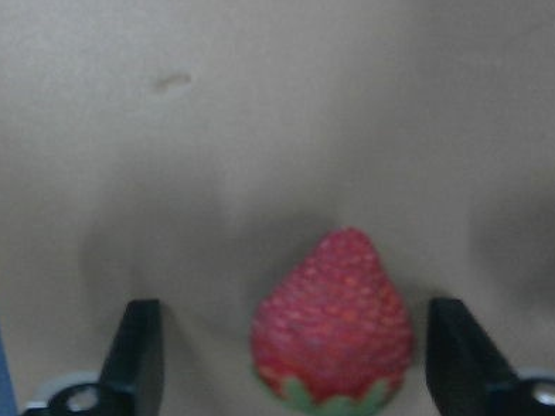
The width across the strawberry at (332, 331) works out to 3.1 cm.
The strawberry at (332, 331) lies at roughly 13.0 cm from the camera.
